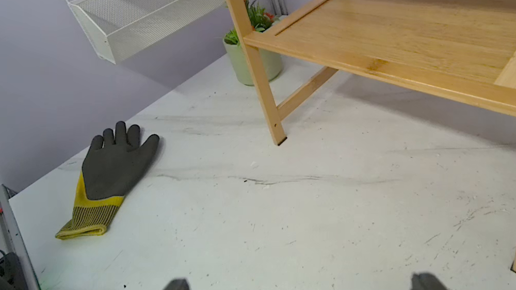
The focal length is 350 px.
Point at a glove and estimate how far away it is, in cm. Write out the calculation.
Location: (116, 160)
Edges: (80, 235), (134, 124)
Span in the image = sqrt((134 - 80)^2 + (235 - 124)^2) = 123 px
True span: about 21.4 cm
Depth = focal length * true span / span in the image = 350 * 21.4 / 123 = 60.9 cm
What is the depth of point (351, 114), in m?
0.565
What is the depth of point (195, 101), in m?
0.714
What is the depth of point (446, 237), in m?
0.368
